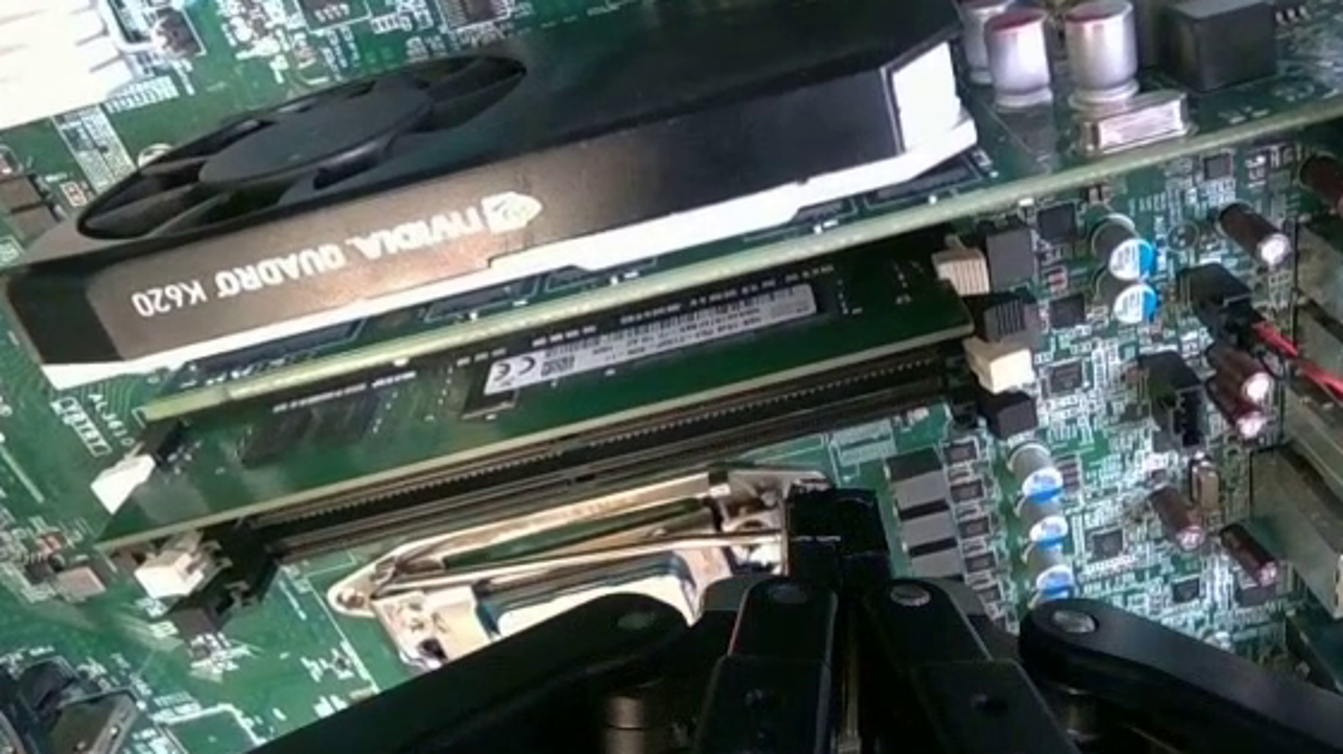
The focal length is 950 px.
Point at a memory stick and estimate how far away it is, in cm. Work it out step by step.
Location: (642, 350)
Opposite edges: (100, 538), (971, 321)
Apparent span = sqrt((971 - 100)^2 + (538 - 321)^2) = 898 px
Actual span: about 13.1 cm
Distance = focal length * actual span / apparent span = 950 * 13.1 / 898 = 13.9 cm
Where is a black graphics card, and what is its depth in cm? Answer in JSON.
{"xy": [508, 168], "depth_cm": 7.7}
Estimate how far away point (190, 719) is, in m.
0.200
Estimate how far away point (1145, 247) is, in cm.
15.8
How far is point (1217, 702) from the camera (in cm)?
8.5
